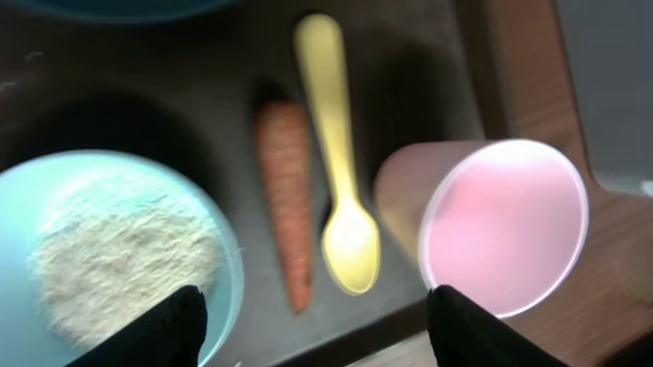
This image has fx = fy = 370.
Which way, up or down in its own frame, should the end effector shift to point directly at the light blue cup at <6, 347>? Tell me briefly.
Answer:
You'd move down.
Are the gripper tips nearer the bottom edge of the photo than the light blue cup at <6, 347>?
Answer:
No.
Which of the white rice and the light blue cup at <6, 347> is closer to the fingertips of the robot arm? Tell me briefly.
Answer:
Closest is the white rice.
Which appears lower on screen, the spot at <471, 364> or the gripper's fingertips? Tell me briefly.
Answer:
In the camera image, the spot at <471, 364> appears lower than the gripper's fingertips.
